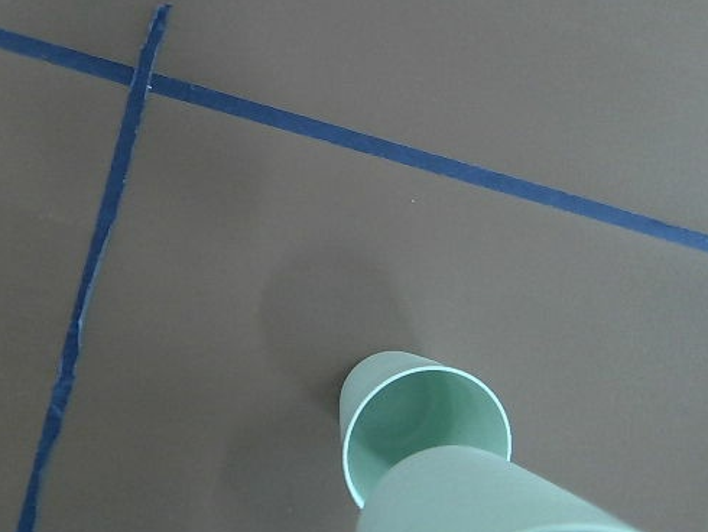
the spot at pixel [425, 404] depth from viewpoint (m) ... 0.376
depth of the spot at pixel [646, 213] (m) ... 0.390
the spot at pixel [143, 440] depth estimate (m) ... 0.372
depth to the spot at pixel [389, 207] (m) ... 0.375
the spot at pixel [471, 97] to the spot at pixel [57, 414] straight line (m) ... 0.272
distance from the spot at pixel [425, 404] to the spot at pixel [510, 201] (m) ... 0.118
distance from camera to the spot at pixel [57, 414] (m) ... 0.368
